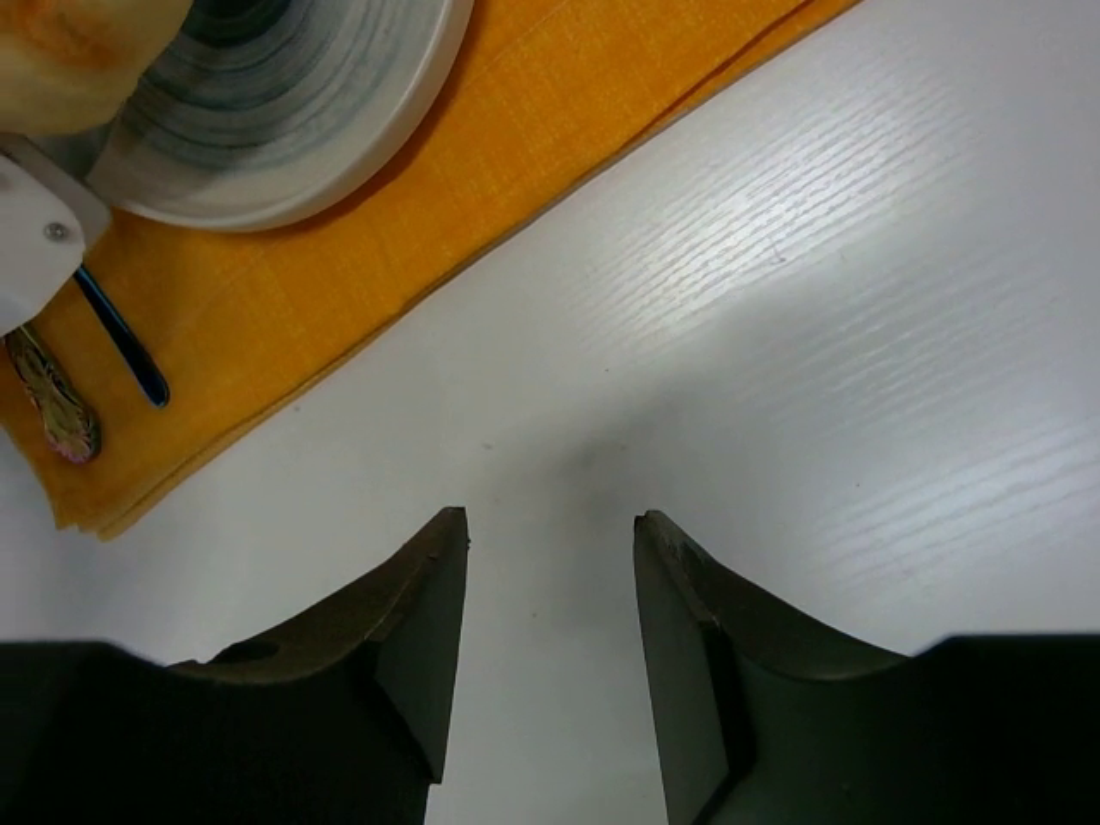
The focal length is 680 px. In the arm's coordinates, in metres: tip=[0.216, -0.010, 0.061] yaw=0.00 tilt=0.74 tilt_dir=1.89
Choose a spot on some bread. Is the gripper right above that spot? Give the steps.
Bread: at (61, 61)
Where the gripper would land: (619, 448)
Gap right in the picture: about -0.126 m
Gap up in the picture: about 0.107 m
Picture right, in the arm's axes = (cos(yaw), sin(yaw)) = (cos(0.00), sin(0.00)) = (1.000, 0.000)
Picture up, in the arm's axes = (-sin(yaw), cos(yaw)) = (0.000, 1.000)
Move = gap right * picture right + gap up * picture up = -0.126 * (1.000, 0.000) + 0.107 * (0.000, 1.000) = (-0.126, 0.107) m
New position = tip + move = (0.216, -0.010) + (-0.126, 0.107) = (0.090, 0.097) m
Length of the move = sqrt((-0.126)^2 + 0.107^2) = 0.165 m
Lined up (within 0.02 m)? 0.165 >= 0.02, so no
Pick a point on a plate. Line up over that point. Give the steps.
Plate: at (293, 103)
Where the gripper would land: (619, 448)
Gap right in the picture: about -0.109 m
Gap up in the picture: about 0.114 m
Picture right, in the arm's axes = (cos(yaw), sin(yaw)) = (cos(0.00), sin(0.00)) = (1.000, 0.000)
Picture up, in the arm's axes = (-sin(yaw), cos(yaw)) = (0.000, 1.000)
Move = gap right * picture right + gap up * picture up = -0.109 * (1.000, 0.000) + 0.114 * (0.000, 1.000) = (-0.109, 0.114) m
New position = tip + move = (0.216, -0.010) + (-0.109, 0.114) = (0.107, 0.104) m
Length of the move = sqrt((-0.109)^2 + 0.114^2) = 0.158 m
Already lined up (within 0.02 m)? 0.158 >= 0.02, so no
